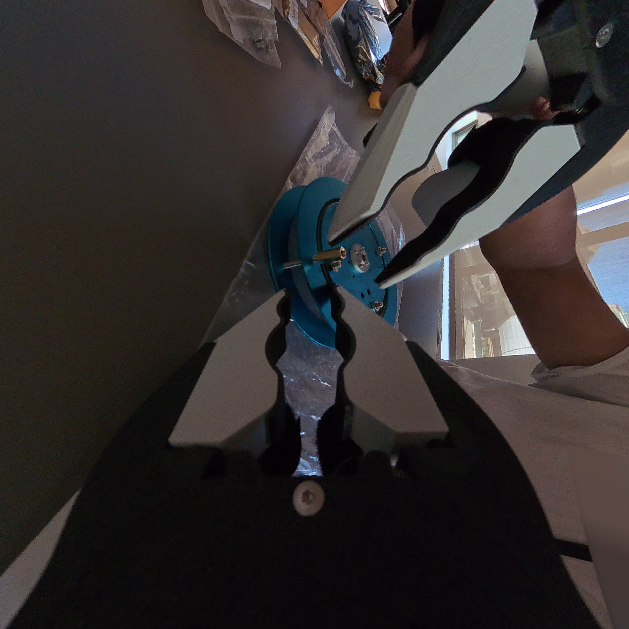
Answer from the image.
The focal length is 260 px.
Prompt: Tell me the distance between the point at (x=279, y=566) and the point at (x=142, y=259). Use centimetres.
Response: The distance is about 10.8 cm.

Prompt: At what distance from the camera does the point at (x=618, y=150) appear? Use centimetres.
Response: 218.2 cm, roughly.

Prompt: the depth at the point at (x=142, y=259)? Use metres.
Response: Depth: 0.104 m.

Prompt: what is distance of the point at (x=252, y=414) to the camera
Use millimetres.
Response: That's 69 mm.

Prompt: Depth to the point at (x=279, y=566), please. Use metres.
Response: I'd estimate 0.042 m.

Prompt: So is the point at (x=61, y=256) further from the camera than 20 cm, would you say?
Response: No

